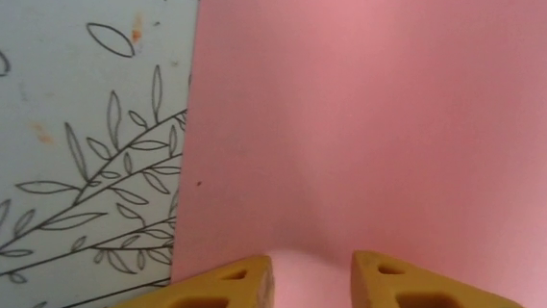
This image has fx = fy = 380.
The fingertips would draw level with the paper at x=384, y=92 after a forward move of 23 millimeters.
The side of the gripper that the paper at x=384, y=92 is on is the right.
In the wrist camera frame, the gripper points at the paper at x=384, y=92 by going up.
